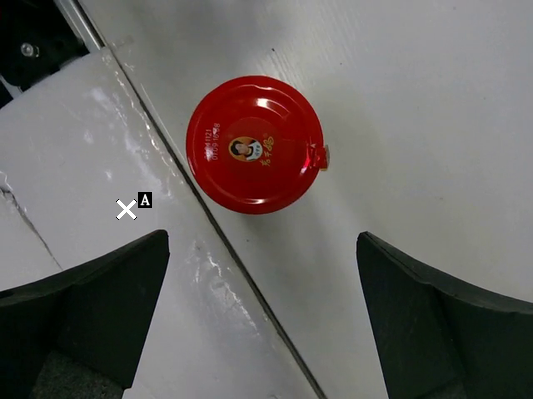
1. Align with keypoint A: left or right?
Left for keypoint A.
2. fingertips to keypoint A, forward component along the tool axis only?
Keypoint A is 9.9 centimeters ahead.
